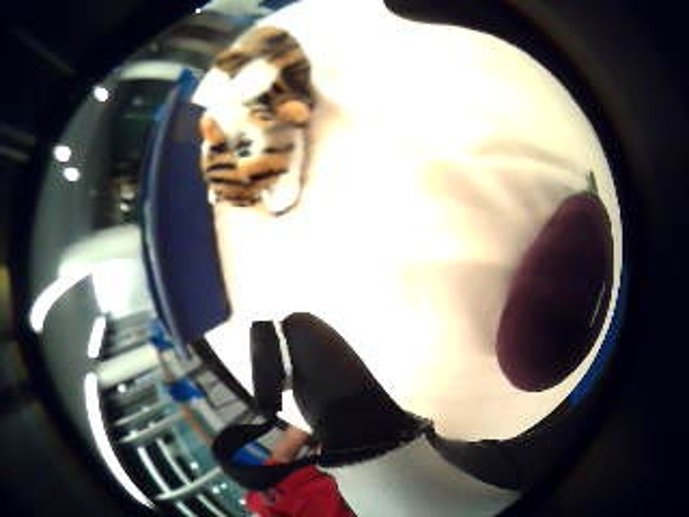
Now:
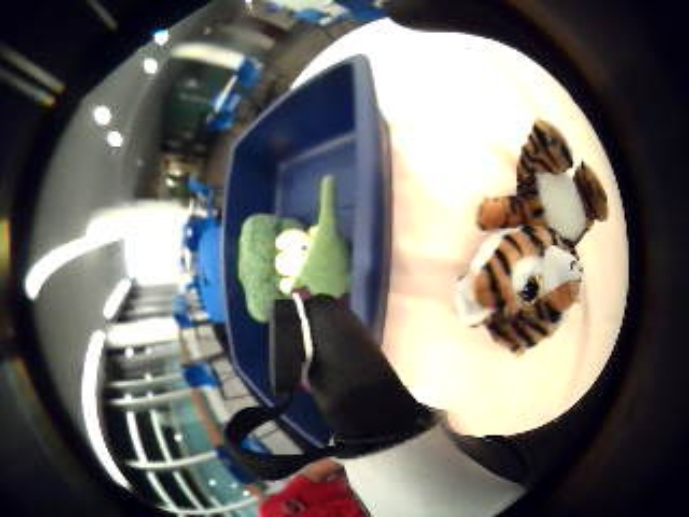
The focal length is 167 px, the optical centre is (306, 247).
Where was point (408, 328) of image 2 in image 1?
[228, 239]
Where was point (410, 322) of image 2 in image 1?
[228, 233]
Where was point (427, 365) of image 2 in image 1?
[249, 269]
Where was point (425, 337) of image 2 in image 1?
[238, 241]
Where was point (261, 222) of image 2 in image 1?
moved
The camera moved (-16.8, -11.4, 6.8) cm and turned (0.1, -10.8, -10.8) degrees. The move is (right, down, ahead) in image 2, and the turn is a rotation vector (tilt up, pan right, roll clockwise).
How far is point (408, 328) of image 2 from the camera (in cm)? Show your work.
Match in image 1: (228, 239)
Lens distortion: too large to triangulate
Depth ≈ 15.3 cm
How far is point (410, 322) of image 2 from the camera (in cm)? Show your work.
Match in image 1: (228, 233)
Lens distortion: too large to triangulate
Depth ≈ 15.2 cm
